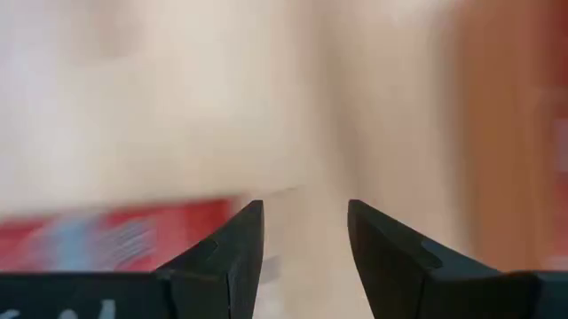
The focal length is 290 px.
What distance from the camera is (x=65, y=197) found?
170mm

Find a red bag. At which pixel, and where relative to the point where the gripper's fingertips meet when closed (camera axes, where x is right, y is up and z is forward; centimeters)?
[107, 235], offset (-11.8, -2.7, 6.7)

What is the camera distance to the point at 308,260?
7.99 inches

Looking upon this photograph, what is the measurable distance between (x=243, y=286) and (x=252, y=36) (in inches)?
6.29

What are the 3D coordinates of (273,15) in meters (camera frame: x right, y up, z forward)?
(-0.006, 0.095, 0.188)

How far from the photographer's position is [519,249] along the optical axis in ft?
0.631

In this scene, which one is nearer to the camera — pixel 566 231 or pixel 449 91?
pixel 566 231

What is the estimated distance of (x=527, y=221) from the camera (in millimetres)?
182

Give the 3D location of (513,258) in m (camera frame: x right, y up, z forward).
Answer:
(0.161, -0.068, 0.199)

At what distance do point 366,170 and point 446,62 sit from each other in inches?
4.04

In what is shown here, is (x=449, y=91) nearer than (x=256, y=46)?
No

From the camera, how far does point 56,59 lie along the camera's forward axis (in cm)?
16.5

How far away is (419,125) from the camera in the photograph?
21.4cm

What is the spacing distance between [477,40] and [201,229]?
0.754 feet

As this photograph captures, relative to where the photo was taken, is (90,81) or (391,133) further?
(391,133)

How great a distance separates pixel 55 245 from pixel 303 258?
0.155m

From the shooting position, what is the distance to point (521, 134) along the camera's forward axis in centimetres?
17.5

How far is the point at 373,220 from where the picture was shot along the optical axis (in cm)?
8.6
